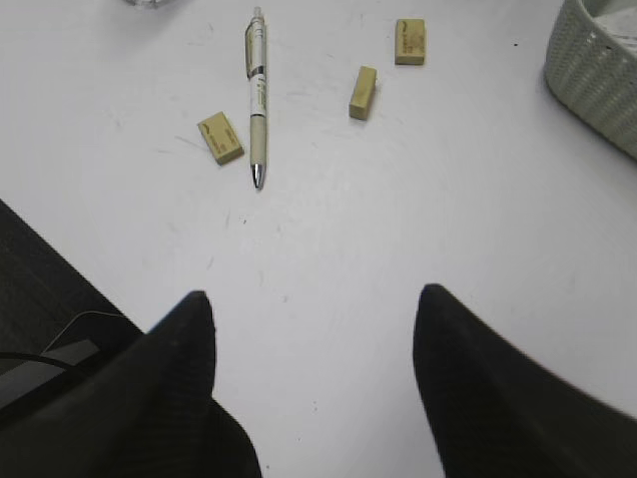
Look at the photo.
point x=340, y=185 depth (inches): 13.8
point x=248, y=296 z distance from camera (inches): 13.3
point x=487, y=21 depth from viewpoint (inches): 14.7
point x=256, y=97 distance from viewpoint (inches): 14.1
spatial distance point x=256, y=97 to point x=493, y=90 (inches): 6.9
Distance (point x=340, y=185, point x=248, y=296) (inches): 3.9
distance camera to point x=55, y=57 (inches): 15.2
